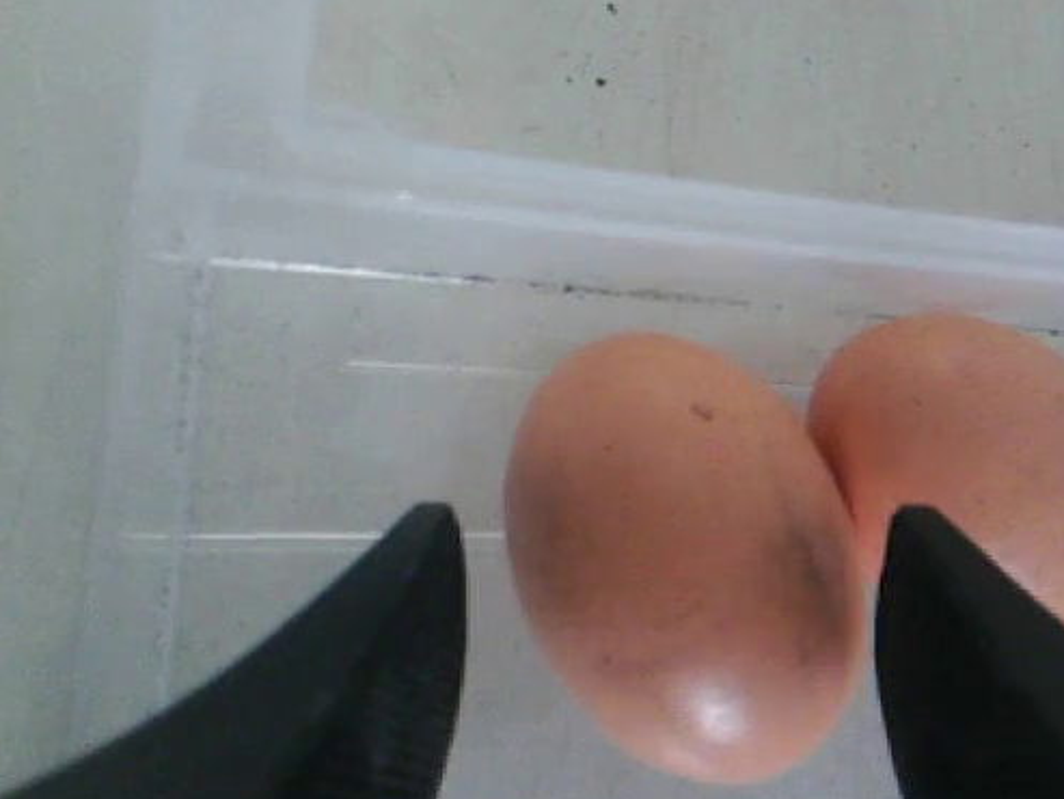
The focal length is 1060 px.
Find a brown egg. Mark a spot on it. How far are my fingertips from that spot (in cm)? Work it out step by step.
Where the fingertips would meet: pixel (679, 576), depth ≈ 12.0 cm
Brown egg: pixel (680, 545), depth ≈ 11.6 cm
Ahead = object depth − fingertip depth = 11.6 − 12.0 = -0.4 cm
Right of the fingertips ≈ 0.0 cm
Down from the fingertips ≈ -0.5 cm
Distance = √(ahead² + right² + down²) = √((-0.4)² + 0.0² + (-0.5)²) = 0.6 cm
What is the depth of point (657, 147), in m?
0.172
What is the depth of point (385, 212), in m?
0.157
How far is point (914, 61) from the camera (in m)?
0.189
